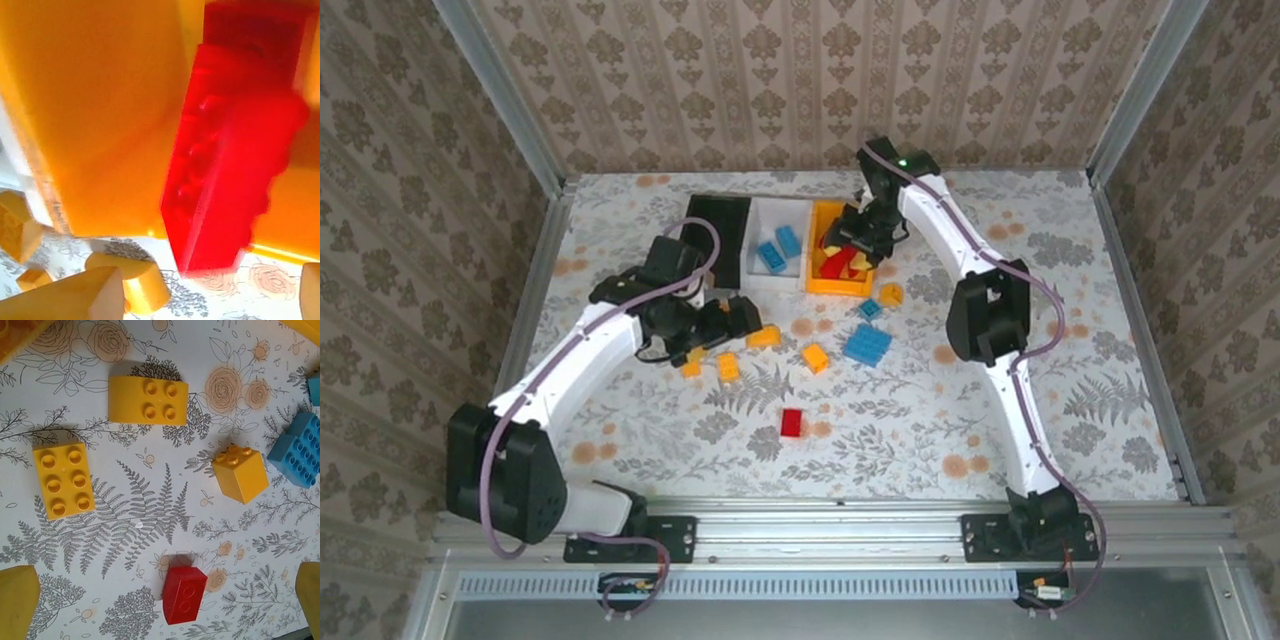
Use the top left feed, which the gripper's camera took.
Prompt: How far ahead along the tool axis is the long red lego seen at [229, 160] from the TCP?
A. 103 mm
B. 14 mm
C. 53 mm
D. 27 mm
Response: B

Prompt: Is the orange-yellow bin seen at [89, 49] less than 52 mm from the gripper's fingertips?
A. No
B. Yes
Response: A

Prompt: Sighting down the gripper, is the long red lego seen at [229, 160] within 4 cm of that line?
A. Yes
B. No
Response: A

